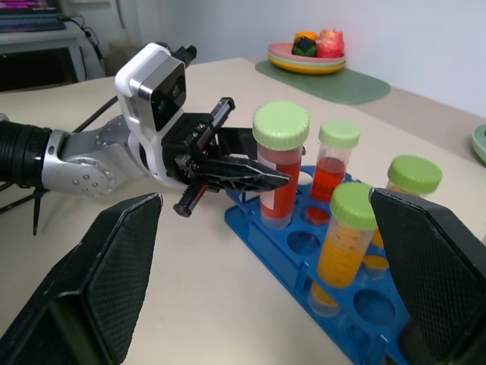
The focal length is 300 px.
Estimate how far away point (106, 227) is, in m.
0.072
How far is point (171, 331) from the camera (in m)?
0.239
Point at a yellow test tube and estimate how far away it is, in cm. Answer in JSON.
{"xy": [351, 228], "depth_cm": 18.3}
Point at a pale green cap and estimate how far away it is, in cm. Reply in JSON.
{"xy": [281, 122], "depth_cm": 20.6}
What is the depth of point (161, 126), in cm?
23.3
